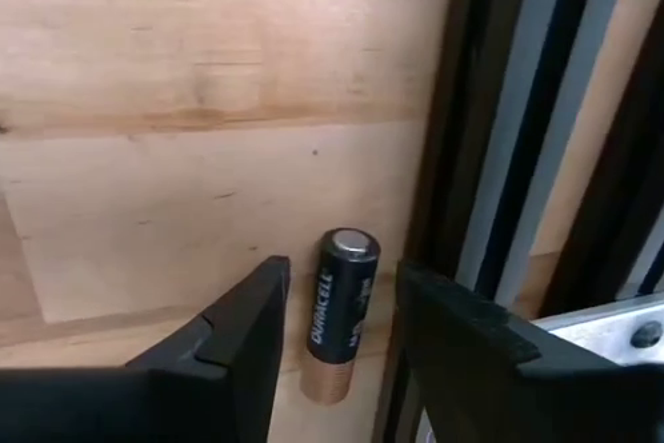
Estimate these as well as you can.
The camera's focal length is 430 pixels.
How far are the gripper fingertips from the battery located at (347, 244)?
0.6 in

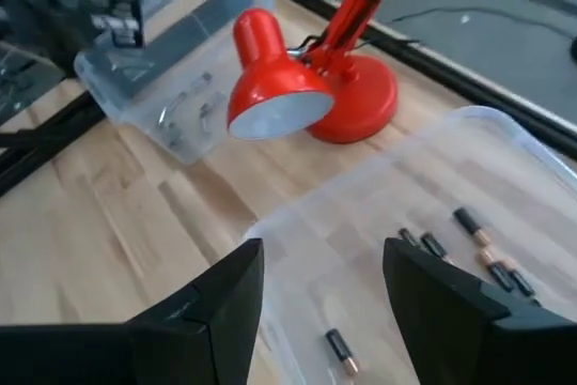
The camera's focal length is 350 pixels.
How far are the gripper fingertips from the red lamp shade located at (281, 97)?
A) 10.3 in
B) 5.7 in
A

